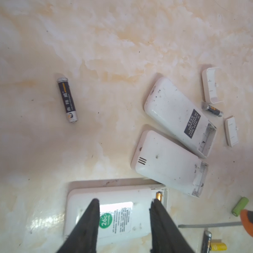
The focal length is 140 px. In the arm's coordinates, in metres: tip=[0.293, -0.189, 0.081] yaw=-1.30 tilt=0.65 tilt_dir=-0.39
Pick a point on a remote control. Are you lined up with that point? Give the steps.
Remote control: pixel (115, 195)
Where the gripper would land if lowered vertically: (95, 176)
Error right in the image ≈ 0.019 m
Error up in the image ≈ -0.018 m
Image right, in the arm's axes = (cos(yaw), sin(yaw)) = (cos(-1.30), sin(-1.30)) = (0.267, -0.964)
Image up, in the arm's axes = (-sin(yaw), cos(yaw)) = (0.964, 0.267)
Move = error right × image right + error up × image up = 0.019 × (0.267, -0.964) + (-0.018) × (0.964, 0.267) = (-0.012, -0.023) m
Target = tip + move = (0.293, -0.189) + (-0.012, -0.023) = (0.281, -0.212) m
Length of the move = √((-0.012)² + (-0.023)²) = 0.026 m
Lined up (within 0.02 m)? 0.026 ≥ 0.02, so no
